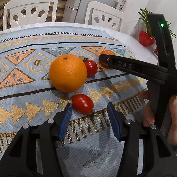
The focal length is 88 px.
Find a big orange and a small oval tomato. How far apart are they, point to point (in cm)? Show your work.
Big orange: at (68, 73), depth ≈ 10.9 cm
Small oval tomato: at (82, 104), depth ≈ 11.7 cm
Gap in the image plane ≈ 4.4 cm
Depth gap = 11.7 - 10.9 = 0.8 cm
Straight-line distance = √(gap in the image plane² + depth gap²) = √(4.4² + 0.8²) = 4.5 cm
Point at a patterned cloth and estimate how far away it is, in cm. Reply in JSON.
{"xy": [18, 102], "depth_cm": 10.0}
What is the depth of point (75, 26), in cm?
36.3
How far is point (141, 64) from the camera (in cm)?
9.1
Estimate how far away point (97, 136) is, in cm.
11.1
